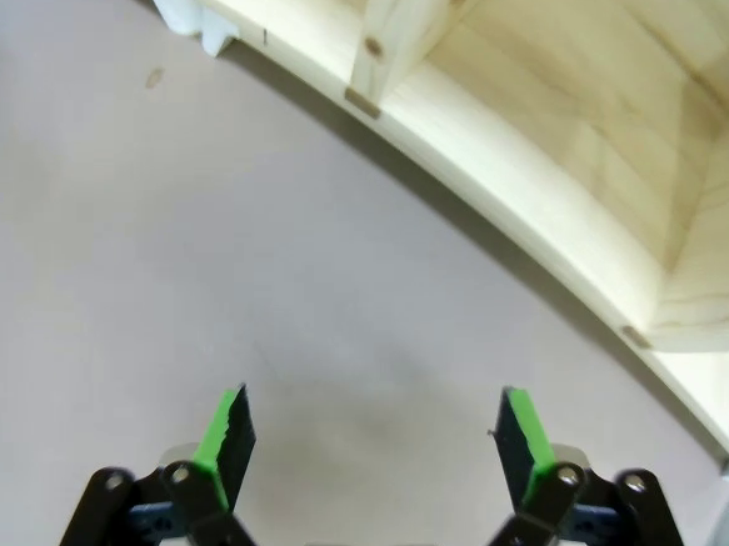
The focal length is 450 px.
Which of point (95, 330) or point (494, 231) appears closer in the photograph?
point (95, 330)

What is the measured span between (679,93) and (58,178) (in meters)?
0.413

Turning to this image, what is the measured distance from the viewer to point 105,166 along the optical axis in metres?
0.248

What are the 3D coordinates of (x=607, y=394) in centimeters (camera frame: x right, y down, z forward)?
(16.7, 8.3, 27.5)

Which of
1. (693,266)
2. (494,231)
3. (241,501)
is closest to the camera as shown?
(693,266)

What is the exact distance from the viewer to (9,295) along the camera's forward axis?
225 millimetres

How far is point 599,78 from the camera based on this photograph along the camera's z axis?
0.748ft

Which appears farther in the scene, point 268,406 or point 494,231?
point 494,231

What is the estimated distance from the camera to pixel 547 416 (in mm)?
266

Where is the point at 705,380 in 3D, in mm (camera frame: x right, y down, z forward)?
(227, 71, 235)

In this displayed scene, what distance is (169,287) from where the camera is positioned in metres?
0.244

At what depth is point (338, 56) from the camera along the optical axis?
0.208 m

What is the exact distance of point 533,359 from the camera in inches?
10.64

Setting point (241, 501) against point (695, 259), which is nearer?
point (695, 259)

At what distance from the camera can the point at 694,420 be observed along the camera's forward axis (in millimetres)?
285

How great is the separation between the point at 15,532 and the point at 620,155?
0.445 metres

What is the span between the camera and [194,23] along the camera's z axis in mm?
260

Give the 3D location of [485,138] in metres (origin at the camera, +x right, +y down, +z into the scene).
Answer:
(0.059, -0.066, 0.210)

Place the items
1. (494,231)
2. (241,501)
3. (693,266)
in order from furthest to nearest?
(494,231) → (241,501) → (693,266)

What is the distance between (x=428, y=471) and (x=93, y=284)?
0.228 meters

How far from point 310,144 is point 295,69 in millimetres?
54

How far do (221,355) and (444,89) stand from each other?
185 millimetres

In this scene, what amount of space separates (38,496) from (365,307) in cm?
24.5
